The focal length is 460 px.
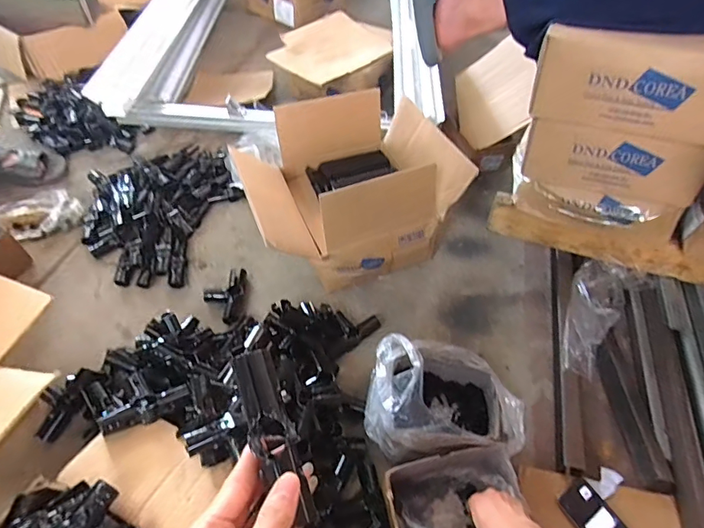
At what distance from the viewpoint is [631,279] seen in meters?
0.967

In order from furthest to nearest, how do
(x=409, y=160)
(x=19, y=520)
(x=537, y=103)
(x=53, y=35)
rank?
(x=53, y=35), (x=409, y=160), (x=537, y=103), (x=19, y=520)

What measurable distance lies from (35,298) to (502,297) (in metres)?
0.927

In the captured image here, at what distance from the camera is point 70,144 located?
134.2 centimetres

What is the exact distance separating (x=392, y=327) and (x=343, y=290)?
15.4 cm

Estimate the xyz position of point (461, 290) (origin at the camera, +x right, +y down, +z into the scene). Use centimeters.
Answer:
(26.1, 6.3, 106.2)

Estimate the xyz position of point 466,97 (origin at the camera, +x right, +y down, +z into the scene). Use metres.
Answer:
(0.350, -0.507, 1.390)

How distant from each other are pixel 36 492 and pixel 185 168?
2.741 feet

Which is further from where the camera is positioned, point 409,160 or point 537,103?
point 409,160

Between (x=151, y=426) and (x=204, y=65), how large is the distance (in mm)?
1433

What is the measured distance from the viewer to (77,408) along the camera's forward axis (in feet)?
2.781

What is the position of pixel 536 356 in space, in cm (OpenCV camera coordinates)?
(39.9, 19.9, 95.7)

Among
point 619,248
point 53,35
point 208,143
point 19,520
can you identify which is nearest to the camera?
point 19,520

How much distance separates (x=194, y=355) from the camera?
80.5 centimetres

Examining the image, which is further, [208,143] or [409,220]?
[208,143]

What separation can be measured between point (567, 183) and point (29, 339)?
1126 mm

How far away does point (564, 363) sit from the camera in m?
0.881

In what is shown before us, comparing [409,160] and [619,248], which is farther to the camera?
[409,160]

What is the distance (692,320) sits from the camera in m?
0.948

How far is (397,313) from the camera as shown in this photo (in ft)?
3.239

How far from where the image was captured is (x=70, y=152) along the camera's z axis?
1.339m

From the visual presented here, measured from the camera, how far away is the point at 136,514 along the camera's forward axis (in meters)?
0.617

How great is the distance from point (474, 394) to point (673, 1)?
0.809 meters
